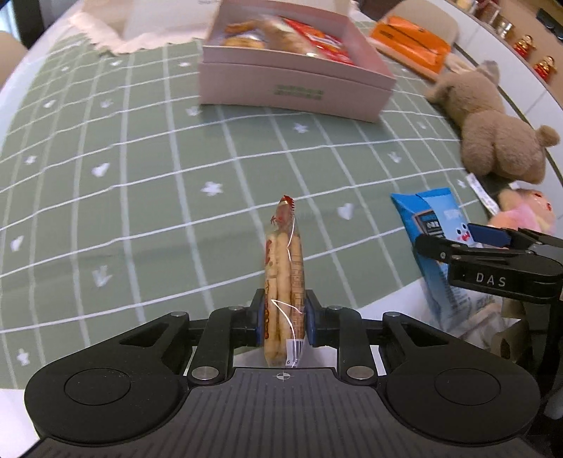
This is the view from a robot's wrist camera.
### Depth-wise, how much farther is the spot at pixel x=419, y=251 than the spot at pixel x=123, y=337? (in cm) Answer in a sentence.
Along the viewing axis, the spot at pixel x=419, y=251 lies beyond the spot at pixel x=123, y=337 by 14.0 centimeters.

### How far does the camera sit from the spot at pixel x=73, y=253? (in cm) Answer in a sentence.
In this image, the depth of the spot at pixel x=73, y=253 is roughly 15.8 centimeters.

### From this vantage point, how far off is the spot at pixel x=274, y=348? (in cm) Answer in a sentence.
Relative to the camera, the spot at pixel x=274, y=348 sits at a depth of 12.1 centimeters.

### the spot at pixel x=491, y=261 further than 6 centimeters from cam
Reply YES or NO.
YES

### Estimate the true distance between the spot at pixel x=73, y=253 and the spot at pixel x=491, y=261. (in cm) Answer in a sentence.
The spot at pixel x=491, y=261 lies at a distance from the spot at pixel x=73, y=253 of about 30.7 centimeters.

### Give me the direct distance from the spot at pixel x=274, y=348 to the spot at pixel x=123, y=337. (in cm) Answer in a sentence.
The spot at pixel x=274, y=348 and the spot at pixel x=123, y=337 sit about 7.4 centimeters from each other.

### Looking at this photo, what's the depth of the spot at pixel x=348, y=263? (in cm) Answer in a sentence.
The spot at pixel x=348, y=263 has a depth from the camera of 20.4 centimeters.

### how far apart the spot at pixel x=419, y=251 and the spot at pixel x=348, y=263
(in cm) Answer in a sentence.
The 3D distance between the spot at pixel x=419, y=251 and the spot at pixel x=348, y=263 comes to 7.0 centimeters.

